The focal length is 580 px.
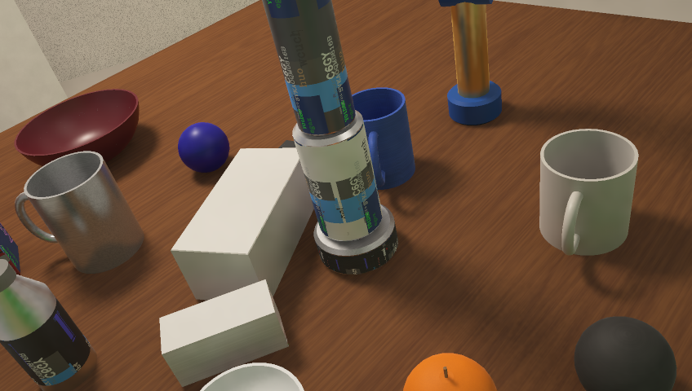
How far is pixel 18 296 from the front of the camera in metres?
0.487

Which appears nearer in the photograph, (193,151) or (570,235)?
(570,235)

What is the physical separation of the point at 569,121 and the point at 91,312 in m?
0.602

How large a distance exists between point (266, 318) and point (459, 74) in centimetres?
41.0

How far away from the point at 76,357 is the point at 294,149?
30.5 centimetres

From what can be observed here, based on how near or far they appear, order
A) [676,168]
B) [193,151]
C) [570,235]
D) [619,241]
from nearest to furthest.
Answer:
[570,235], [619,241], [676,168], [193,151]

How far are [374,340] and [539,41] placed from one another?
23.87 inches

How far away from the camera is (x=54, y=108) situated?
92.2 cm

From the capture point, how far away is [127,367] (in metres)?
0.550

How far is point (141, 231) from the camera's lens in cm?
70.6

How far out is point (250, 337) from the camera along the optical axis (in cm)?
51.2

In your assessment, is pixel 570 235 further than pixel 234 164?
No

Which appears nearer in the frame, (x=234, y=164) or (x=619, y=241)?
(x=619, y=241)

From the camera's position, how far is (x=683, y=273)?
1.678ft

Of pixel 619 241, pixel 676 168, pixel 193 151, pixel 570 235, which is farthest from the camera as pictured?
pixel 193 151

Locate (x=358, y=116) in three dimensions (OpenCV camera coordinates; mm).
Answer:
(11, -71, 523)

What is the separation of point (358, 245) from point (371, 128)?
142 mm

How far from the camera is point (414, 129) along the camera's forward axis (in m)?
0.781

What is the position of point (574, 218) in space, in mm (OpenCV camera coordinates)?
(195, 20, 492)

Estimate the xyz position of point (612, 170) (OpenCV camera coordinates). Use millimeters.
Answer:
(259, -24, 563)

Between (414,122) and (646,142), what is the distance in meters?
0.286

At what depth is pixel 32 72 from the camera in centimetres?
210.2

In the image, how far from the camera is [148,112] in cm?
98.6
